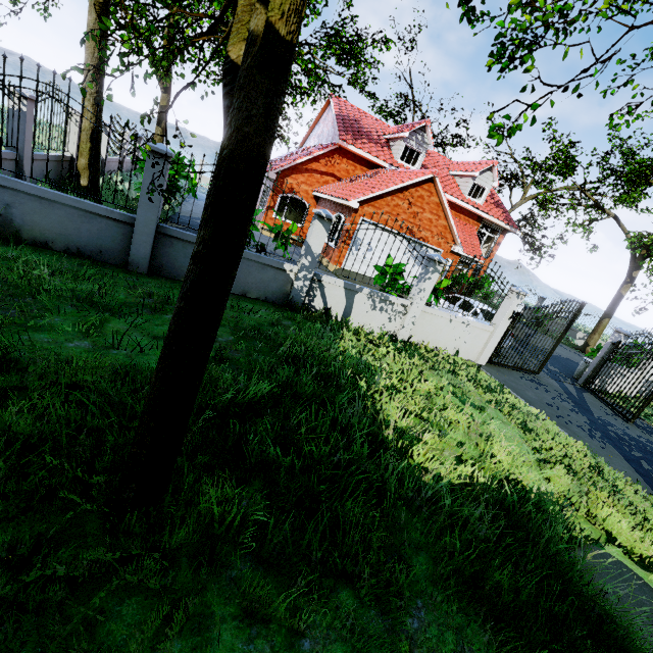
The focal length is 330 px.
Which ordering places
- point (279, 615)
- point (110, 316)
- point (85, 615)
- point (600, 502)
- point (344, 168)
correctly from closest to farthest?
point (85, 615)
point (279, 615)
point (110, 316)
point (600, 502)
point (344, 168)

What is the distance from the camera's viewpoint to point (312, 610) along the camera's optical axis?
2121 millimetres

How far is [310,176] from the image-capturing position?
63.9ft

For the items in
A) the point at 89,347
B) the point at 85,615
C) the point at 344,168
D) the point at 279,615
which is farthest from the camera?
the point at 344,168

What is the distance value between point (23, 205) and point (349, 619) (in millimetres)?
7533

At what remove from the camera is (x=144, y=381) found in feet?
11.5

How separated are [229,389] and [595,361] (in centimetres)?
1489

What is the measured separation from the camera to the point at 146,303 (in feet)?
17.2

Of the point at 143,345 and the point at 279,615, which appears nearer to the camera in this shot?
the point at 279,615

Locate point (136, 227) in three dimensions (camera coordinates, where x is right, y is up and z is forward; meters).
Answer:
(-3.57, 1.87, 6.13)

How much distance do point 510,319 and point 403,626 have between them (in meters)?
9.68

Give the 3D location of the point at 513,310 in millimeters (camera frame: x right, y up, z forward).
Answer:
(5699, 481, 9938)

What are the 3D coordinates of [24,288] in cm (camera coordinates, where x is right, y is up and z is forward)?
(-403, 51, 436)

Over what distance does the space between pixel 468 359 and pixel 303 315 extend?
19.4ft

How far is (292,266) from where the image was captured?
24.4ft

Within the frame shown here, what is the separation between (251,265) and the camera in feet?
23.6

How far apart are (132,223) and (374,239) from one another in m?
11.8

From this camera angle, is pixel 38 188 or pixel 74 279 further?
pixel 38 188

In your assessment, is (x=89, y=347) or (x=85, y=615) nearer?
(x=85, y=615)

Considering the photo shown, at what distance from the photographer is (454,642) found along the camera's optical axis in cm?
231

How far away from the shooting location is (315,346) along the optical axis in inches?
228

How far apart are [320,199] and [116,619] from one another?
20343 millimetres

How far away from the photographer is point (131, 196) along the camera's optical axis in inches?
532
